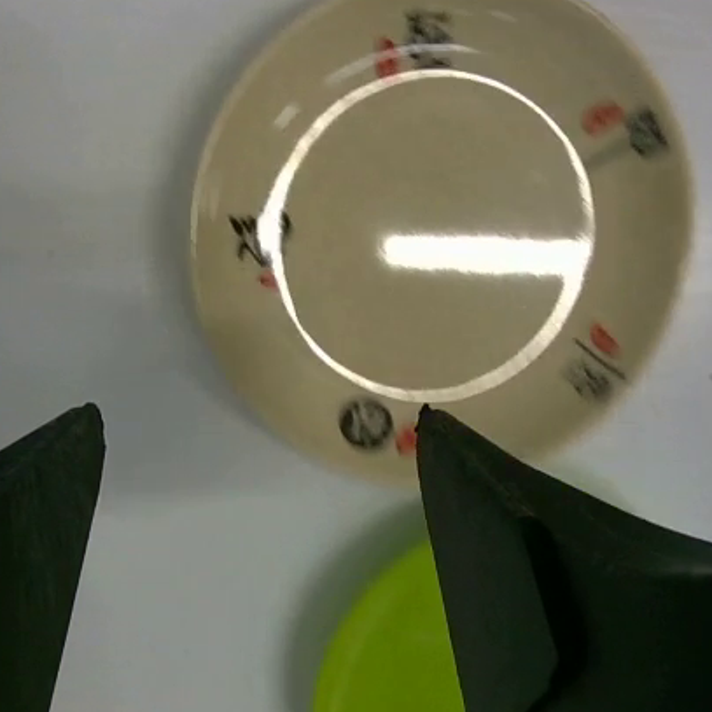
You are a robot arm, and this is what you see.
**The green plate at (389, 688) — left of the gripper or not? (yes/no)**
No.

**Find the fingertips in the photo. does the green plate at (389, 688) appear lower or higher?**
Lower.

